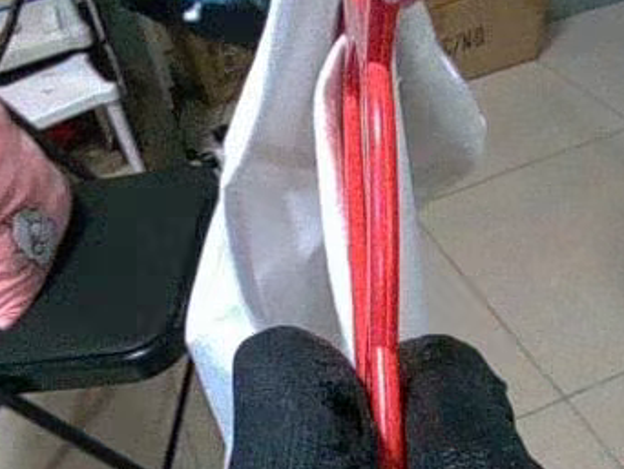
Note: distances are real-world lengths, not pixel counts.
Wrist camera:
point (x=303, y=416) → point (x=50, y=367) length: 81.8 centimeters
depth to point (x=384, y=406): 7.9 centimeters
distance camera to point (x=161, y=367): 83.0 centimeters
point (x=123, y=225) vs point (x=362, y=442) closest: point (x=362, y=442)
